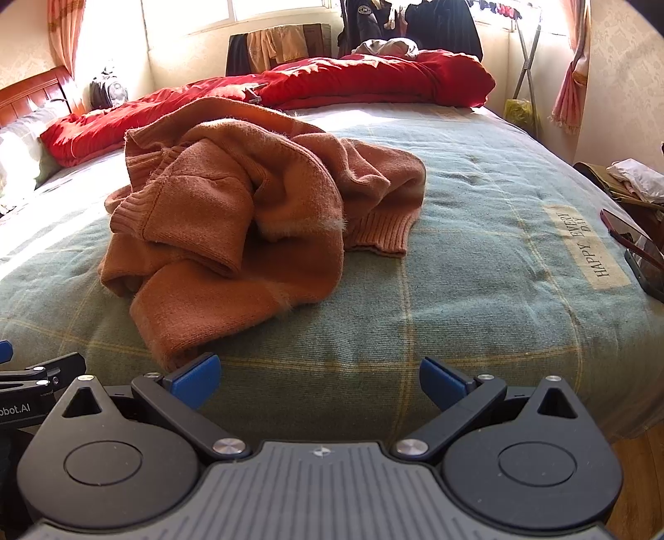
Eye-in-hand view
How far apart, point to point, are point x=78, y=349 and point x=131, y=484? (Unit: millimeters)
Answer:
Roughly 272 millimetres.
Give me the range from the camera to point x=78, y=349. (Unit: millimeters)
Answer:
Point x=78, y=349 sits about 224 millimetres away.
For the log: distance between point x=350, y=481 and point x=76, y=342? (Unit: millimeters)
Answer:
Just about 305 millimetres.
Can you tell how far point x=76, y=342 is from the camera? (Unit: millimeters)
Answer:
It's roughly 229 millimetres from the lens.
What's the distance from my viewpoint to point x=143, y=370? (Unit: millimeters)
Answer:
Approximately 211 millimetres.
depth of point x=338, y=163
(Unit: millimeters)
Answer:
Roughly 236 millimetres from the viewpoint.
